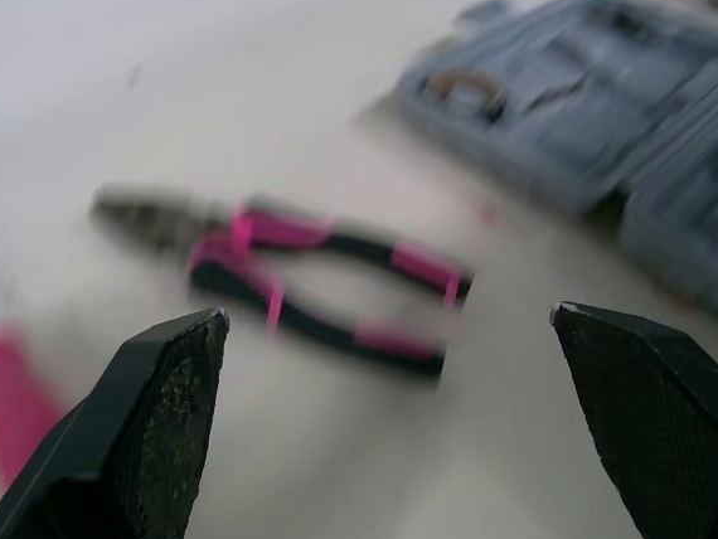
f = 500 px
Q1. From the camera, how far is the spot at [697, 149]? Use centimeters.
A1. 23.3

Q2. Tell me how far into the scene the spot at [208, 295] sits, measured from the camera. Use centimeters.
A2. 17.5

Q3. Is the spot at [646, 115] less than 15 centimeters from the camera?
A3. No.

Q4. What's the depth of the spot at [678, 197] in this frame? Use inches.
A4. 8.5

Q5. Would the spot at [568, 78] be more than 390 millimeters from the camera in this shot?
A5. No.

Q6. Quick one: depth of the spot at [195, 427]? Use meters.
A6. 0.080

